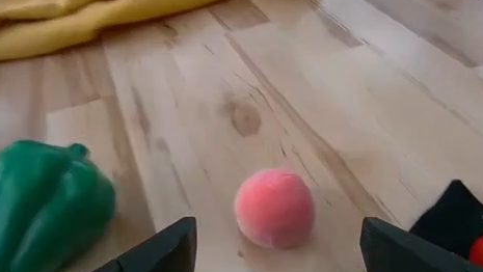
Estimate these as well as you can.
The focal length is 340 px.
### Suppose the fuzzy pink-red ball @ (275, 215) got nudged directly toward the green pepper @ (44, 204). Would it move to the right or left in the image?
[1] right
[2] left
[2]

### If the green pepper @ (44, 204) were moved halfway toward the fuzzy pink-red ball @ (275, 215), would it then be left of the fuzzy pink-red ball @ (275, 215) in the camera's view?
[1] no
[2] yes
[2]

